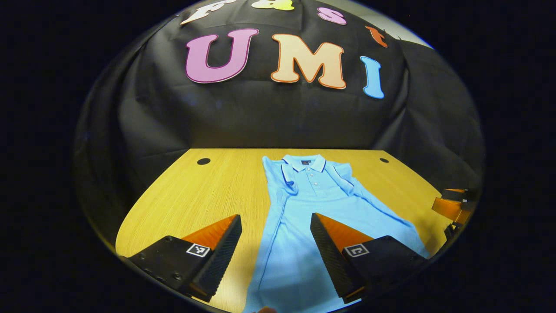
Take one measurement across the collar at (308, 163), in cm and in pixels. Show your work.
True span ≈ 14.5 cm
Opposite edges: (286, 163), (325, 163)
Span in pixels = 325 - 286 = 39 px
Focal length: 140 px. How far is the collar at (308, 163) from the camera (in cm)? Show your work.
Distance from the camera = focal length * true span / span in pixels = 140 * 14.5 / 39 = 52.1 cm
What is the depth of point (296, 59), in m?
0.41
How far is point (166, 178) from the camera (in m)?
0.34
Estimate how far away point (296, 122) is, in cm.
55.2
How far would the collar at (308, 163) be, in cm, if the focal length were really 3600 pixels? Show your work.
Distance from the camera = focal length * true span / span in pixels = 3600 * 14.5 / 39 = 1338.5 cm
